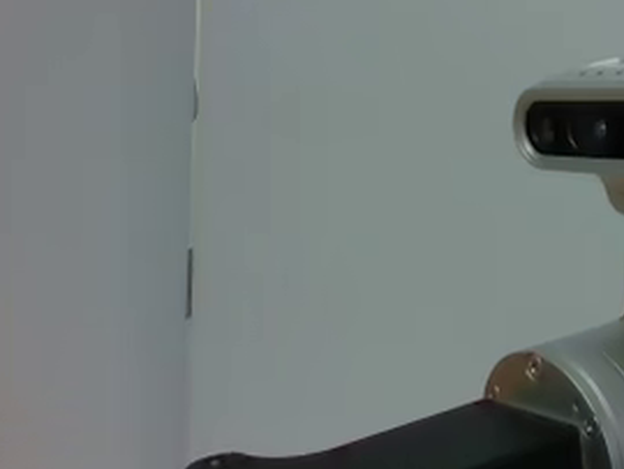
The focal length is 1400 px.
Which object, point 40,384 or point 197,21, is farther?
point 197,21

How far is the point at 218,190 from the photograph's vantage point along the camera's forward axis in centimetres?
87.6

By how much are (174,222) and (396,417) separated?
180 millimetres

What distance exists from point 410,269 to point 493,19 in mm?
156

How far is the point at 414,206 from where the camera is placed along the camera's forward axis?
0.838m

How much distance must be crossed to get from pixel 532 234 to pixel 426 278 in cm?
6.9

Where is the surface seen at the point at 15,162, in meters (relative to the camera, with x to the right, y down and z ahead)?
(-0.144, -0.035, 0.691)

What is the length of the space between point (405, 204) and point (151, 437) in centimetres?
20.9

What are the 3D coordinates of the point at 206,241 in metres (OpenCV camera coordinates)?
(-0.066, 0.004, 0.881)

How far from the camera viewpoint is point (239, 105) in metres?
0.868

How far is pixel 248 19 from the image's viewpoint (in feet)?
2.827

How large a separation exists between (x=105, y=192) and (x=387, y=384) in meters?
0.208

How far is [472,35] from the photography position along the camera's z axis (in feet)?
2.690

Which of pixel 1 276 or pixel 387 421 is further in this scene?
pixel 387 421

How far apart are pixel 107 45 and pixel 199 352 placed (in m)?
0.216

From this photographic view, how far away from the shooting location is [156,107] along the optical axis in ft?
2.735

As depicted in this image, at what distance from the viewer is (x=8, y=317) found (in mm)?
697

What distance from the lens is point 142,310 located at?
32.93 inches

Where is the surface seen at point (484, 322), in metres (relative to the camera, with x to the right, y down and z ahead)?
(0.102, 0.052, 0.830)

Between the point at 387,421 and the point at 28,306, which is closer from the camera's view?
the point at 28,306

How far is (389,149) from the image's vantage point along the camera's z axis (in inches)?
33.08
